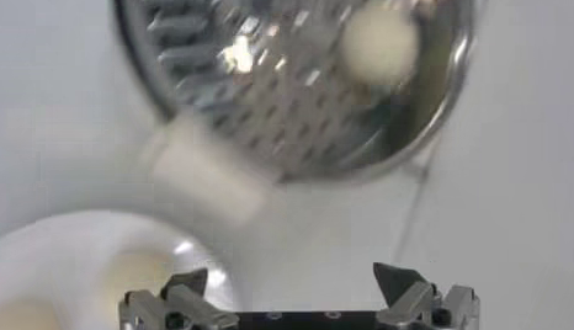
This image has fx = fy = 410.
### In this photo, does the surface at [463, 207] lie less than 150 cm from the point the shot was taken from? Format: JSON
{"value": true}

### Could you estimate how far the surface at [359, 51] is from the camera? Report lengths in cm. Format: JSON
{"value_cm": 36}

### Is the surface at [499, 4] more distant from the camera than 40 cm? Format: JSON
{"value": true}

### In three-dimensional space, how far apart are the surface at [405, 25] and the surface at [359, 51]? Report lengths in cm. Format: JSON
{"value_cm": 5}

